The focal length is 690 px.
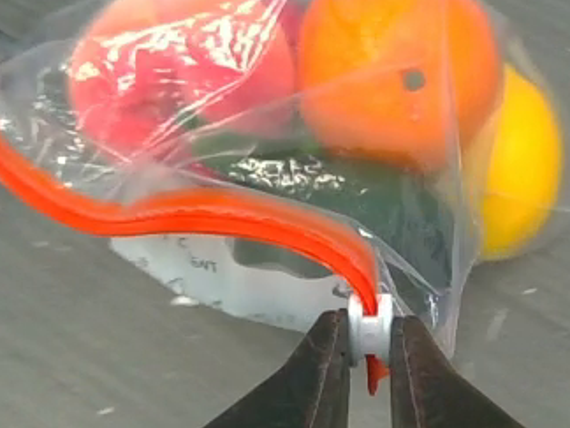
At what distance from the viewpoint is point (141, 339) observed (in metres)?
0.343

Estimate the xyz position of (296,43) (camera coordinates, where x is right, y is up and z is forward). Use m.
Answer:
(0.005, 0.060, 0.250)

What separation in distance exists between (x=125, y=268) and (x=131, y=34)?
0.144 m

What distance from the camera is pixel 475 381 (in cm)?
31.5

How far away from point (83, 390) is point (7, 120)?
0.476 feet

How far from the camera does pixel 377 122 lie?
0.748ft

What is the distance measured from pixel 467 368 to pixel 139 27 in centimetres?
20.5

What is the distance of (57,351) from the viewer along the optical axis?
13.59 inches

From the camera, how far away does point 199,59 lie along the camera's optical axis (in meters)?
0.243

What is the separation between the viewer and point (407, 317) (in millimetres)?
138

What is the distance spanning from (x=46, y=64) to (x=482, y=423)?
21.8cm

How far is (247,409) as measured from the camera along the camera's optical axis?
9.3 cm

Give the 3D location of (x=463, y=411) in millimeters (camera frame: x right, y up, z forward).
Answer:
(24, -26, 88)

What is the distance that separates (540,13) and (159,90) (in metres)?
0.262

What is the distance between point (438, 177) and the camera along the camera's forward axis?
22.5 centimetres

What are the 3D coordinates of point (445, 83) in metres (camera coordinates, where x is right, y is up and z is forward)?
(0.055, 0.044, 0.231)

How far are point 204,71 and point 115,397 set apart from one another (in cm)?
17.0

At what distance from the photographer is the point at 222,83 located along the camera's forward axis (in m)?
0.241
